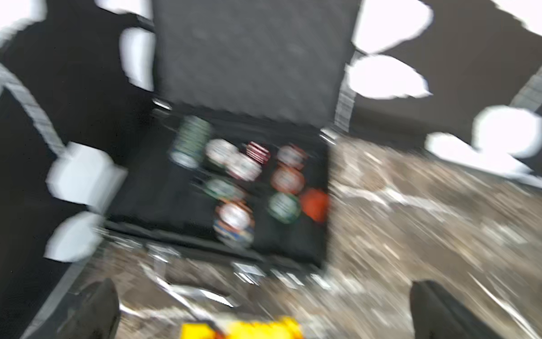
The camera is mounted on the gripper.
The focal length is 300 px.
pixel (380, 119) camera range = 21.0 in.
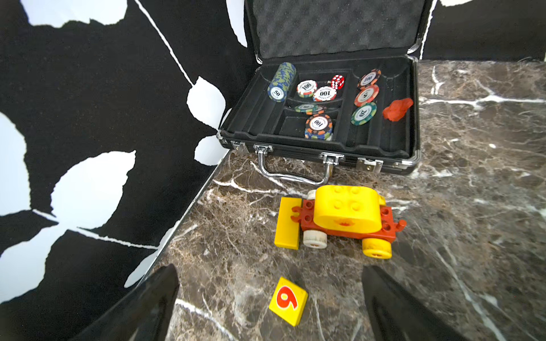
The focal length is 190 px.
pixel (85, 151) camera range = 8.7 in.
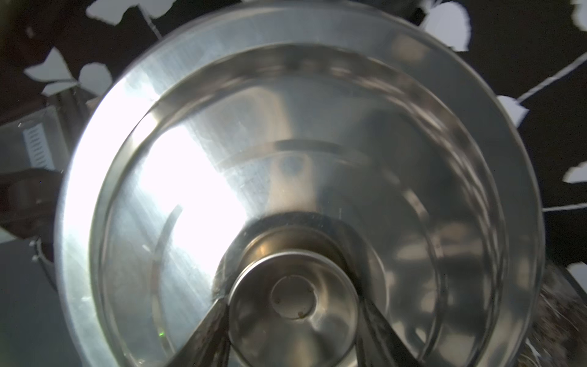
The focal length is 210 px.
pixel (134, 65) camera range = 3.7 in.
